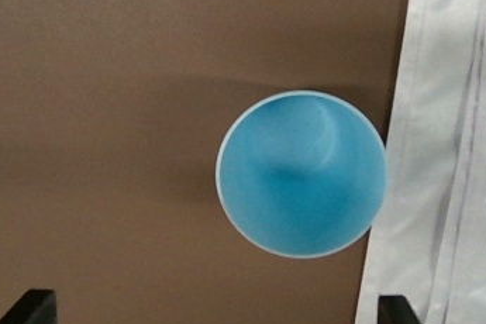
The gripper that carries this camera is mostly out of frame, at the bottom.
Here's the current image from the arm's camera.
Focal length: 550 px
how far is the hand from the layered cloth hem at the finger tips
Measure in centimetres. 20.2
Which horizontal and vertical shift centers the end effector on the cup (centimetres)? right: 3.9 / up: 1.1
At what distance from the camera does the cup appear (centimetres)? 32.4
